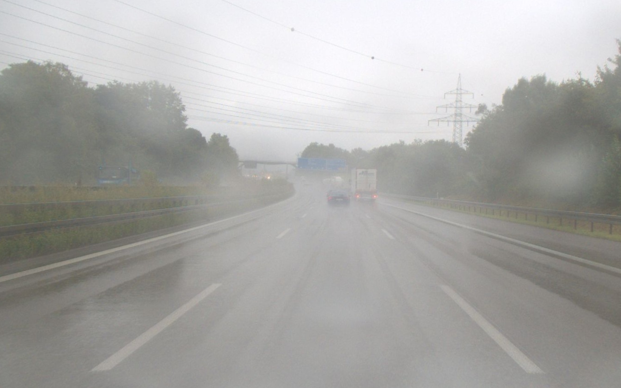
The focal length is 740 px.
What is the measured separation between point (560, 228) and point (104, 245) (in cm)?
1810

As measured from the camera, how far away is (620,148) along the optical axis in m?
38.3

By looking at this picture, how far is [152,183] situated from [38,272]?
2228 centimetres

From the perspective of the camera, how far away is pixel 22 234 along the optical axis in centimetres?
1621

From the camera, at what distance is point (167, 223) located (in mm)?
29079

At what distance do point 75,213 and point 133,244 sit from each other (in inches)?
69.2

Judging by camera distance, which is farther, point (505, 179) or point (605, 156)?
point (505, 179)

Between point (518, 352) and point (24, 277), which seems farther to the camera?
point (24, 277)

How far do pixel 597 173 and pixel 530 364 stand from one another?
3973 cm

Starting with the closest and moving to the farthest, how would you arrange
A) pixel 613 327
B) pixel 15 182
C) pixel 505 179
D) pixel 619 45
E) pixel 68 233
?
pixel 613 327, pixel 68 233, pixel 15 182, pixel 619 45, pixel 505 179

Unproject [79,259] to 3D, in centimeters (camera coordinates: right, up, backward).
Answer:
(-499, -136, -1658)

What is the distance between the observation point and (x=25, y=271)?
46.0ft

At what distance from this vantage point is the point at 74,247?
19053mm

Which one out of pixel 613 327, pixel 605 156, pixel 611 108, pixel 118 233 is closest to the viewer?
pixel 613 327

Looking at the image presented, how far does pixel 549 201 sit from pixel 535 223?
600 inches

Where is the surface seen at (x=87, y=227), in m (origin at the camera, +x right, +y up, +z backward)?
(-5.85, -0.85, -20.11)

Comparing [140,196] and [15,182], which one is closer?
[15,182]

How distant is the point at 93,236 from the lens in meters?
20.5

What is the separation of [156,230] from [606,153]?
24.4m

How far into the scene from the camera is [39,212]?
700 inches

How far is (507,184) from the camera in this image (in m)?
63.8

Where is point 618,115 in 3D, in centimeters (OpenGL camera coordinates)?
(1826, 446, -4295)

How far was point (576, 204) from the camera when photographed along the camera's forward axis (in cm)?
4348
